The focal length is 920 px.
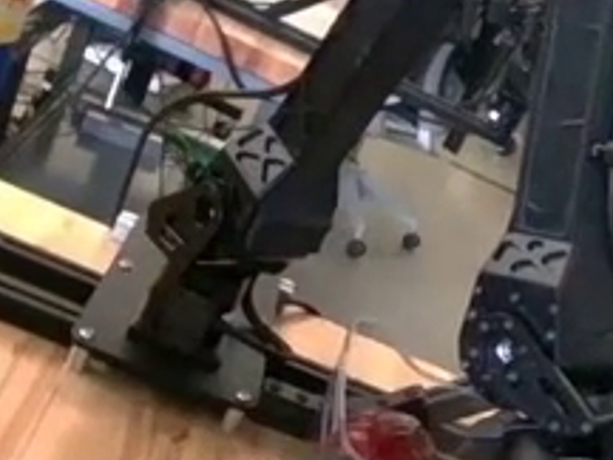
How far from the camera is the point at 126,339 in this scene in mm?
616

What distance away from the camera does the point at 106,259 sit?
71.3cm

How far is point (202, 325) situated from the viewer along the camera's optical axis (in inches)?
24.01

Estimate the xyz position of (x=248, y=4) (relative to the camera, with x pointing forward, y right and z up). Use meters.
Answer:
(1.733, -0.100, 0.402)

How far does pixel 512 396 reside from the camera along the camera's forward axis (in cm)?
41.5

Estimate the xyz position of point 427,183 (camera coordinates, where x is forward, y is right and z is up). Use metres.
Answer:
(4.317, 0.570, 0.211)

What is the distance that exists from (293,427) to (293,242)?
0.135 metres

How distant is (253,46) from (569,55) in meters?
1.308

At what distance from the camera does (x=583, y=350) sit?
41.3 centimetres

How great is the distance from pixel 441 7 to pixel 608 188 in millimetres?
141

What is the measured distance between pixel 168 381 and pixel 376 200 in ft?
10.620

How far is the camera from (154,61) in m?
1.755

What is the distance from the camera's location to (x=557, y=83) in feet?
1.389

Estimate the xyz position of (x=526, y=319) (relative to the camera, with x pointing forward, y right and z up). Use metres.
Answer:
(0.411, 0.101, -0.041)

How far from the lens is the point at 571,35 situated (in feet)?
1.378

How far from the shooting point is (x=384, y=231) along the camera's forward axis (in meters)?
3.533

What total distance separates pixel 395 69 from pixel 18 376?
0.953 feet

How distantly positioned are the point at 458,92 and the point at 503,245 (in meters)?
1.475
